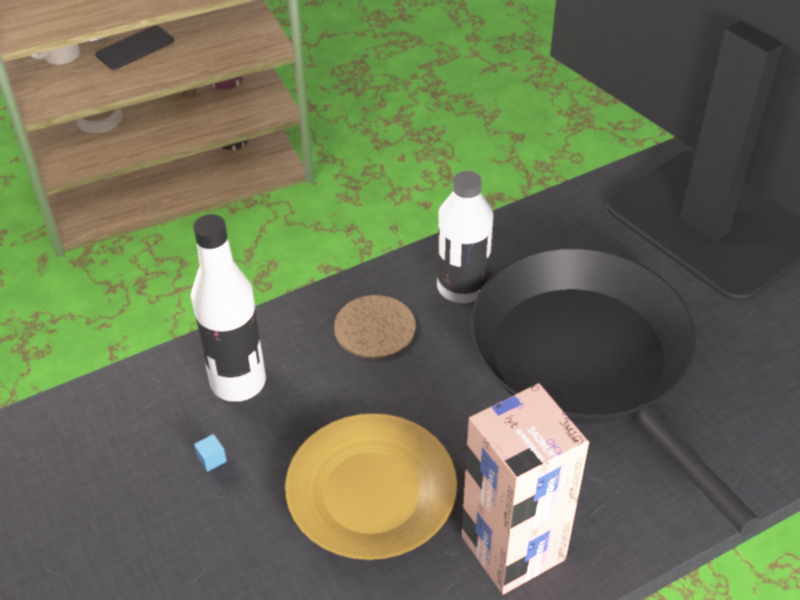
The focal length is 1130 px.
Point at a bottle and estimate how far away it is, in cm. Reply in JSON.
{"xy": [464, 240], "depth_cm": 122.3}
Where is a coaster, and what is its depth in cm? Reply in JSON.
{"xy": [374, 327], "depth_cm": 126.8}
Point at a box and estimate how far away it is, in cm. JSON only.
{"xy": [521, 486], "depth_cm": 92.2}
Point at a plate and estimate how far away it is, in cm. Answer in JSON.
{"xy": [371, 486], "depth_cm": 112.8}
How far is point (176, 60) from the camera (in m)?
2.271
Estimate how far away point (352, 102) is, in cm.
271.7
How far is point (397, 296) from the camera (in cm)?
130.5
